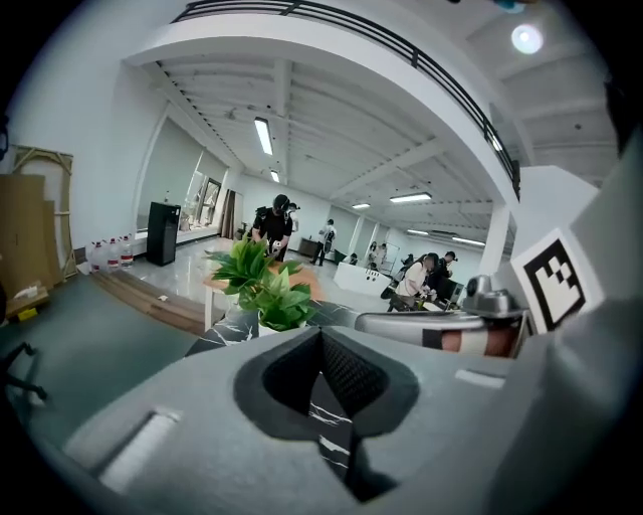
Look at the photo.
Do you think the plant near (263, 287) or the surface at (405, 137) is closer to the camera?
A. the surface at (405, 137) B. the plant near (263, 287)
B
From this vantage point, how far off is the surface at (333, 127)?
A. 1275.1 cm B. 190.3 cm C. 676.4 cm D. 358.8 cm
B
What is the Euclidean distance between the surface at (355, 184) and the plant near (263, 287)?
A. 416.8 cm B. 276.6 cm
A
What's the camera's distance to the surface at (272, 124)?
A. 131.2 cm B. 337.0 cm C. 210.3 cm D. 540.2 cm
C
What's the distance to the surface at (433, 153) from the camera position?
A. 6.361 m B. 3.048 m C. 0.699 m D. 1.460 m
D
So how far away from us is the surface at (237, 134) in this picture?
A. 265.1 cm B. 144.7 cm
A
